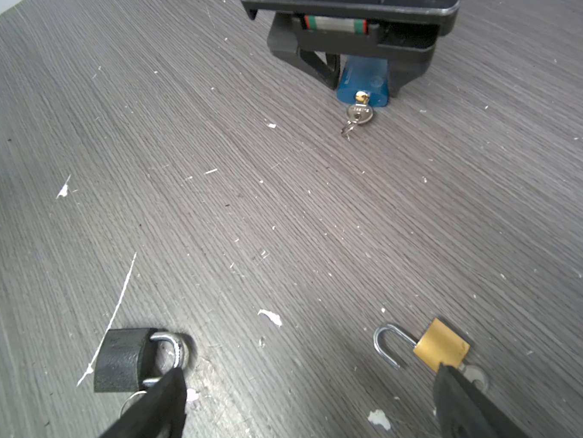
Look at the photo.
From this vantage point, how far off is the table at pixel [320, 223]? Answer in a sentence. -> The table at pixel [320, 223] sits 189 millimeters from the camera.
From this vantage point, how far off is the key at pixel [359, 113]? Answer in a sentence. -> The key at pixel [359, 113] sits 213 millimeters from the camera.
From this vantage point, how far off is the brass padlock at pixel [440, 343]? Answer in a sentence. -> The brass padlock at pixel [440, 343] sits 139 millimeters from the camera.
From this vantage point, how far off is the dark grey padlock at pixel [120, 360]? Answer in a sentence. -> The dark grey padlock at pixel [120, 360] sits 173 millimeters from the camera.
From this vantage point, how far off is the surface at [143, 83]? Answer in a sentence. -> The surface at [143, 83] sits 283 millimeters from the camera.
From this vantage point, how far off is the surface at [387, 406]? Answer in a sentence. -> The surface at [387, 406] sits 144 millimeters from the camera.
